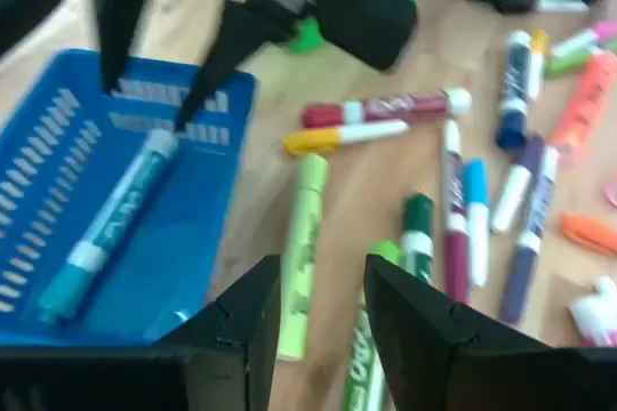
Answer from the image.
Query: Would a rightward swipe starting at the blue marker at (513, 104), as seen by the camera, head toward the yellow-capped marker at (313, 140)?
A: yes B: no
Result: B: no
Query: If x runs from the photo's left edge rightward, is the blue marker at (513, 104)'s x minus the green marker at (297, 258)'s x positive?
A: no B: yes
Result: B: yes
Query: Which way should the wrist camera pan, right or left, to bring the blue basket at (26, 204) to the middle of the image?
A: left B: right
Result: A: left
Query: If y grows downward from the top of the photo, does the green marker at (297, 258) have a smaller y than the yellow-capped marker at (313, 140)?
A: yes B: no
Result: B: no
